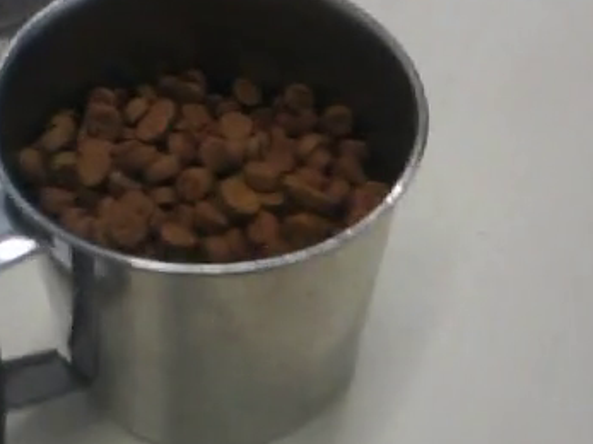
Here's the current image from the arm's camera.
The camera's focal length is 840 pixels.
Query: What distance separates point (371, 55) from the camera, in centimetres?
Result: About 17.9 centimetres.
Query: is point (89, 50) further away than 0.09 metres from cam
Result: Yes.
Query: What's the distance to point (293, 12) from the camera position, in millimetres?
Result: About 190 millimetres.
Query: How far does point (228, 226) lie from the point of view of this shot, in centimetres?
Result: About 16.5 centimetres.
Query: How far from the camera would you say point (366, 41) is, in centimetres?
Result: About 17.9 centimetres.
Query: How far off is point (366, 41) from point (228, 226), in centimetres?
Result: About 5.1 centimetres.
